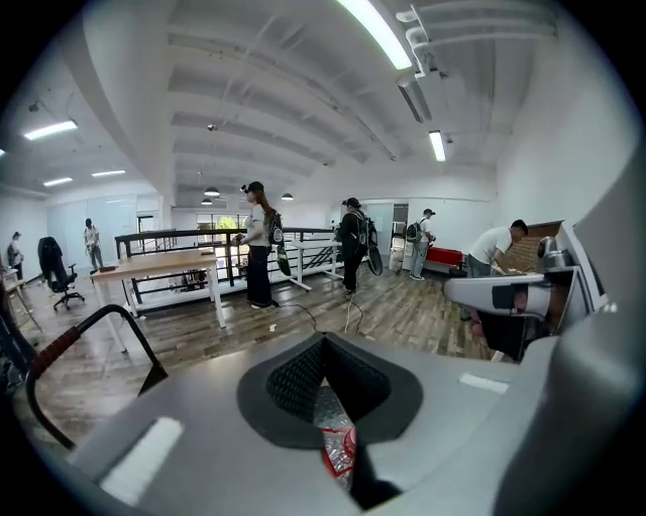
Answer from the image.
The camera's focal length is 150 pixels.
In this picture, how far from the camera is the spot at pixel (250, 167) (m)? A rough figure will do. 4.91 meters.
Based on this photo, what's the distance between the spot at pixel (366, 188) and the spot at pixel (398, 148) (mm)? It's about 1667 millimeters.
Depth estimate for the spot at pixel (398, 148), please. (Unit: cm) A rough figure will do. 352 centimeters or so.
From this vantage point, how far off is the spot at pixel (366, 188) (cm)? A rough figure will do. Around 488 centimeters.
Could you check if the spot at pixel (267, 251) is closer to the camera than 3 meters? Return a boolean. true
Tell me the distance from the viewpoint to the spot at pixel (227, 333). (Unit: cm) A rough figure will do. Roughly 129 centimeters from the viewpoint.
